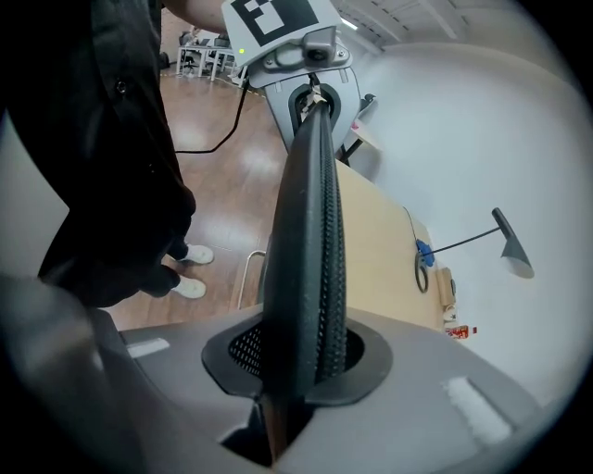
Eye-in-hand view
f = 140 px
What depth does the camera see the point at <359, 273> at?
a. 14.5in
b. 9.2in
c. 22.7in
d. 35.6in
a.
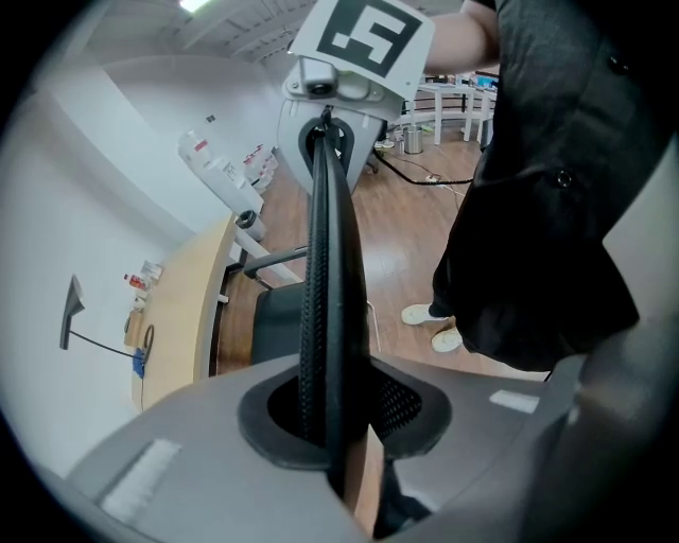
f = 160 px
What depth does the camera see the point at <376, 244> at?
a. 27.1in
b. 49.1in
b.
